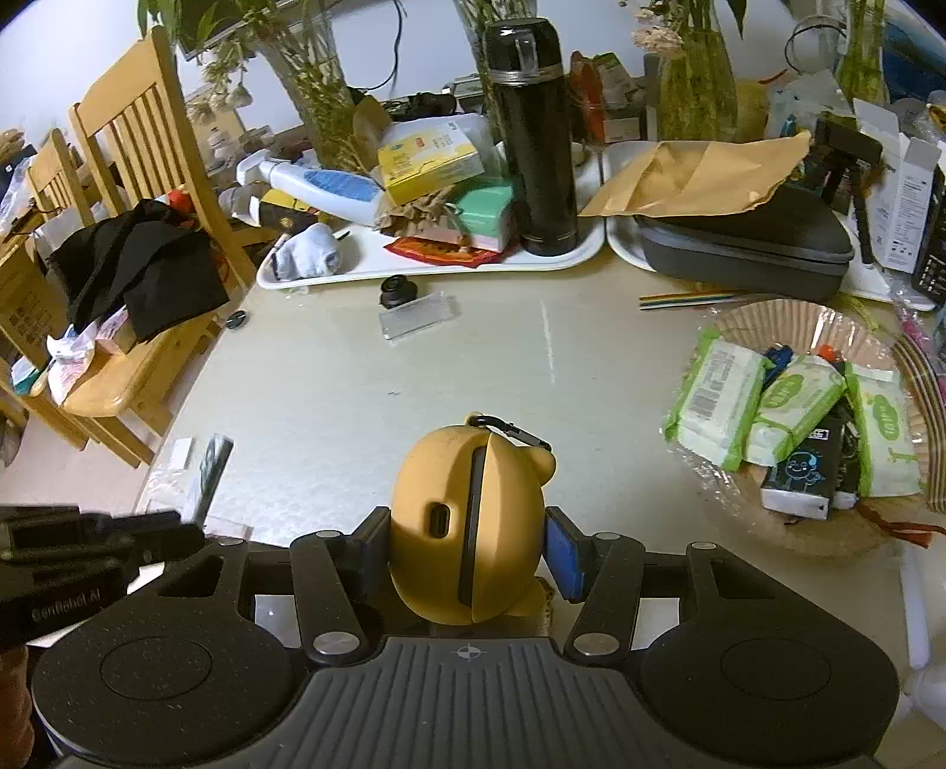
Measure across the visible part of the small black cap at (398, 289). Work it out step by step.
Real span: about 3.8 cm
Opposite edges: (379, 296), (415, 284)
Span in the image = sqrt((415 - 379)^2 + (296 - 284)^2) = 38 px
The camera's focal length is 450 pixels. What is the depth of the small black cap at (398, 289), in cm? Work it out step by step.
Depth = focal length * real span / span in the image = 450 * 3.8 / 38 = 45.0 cm
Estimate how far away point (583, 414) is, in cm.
33.1
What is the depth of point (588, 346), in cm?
36.5
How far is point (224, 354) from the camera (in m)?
0.476
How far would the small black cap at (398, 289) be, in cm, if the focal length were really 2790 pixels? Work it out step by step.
Depth = focal length * real span / span in the image = 2790 * 3.8 / 38 = 279.0 cm
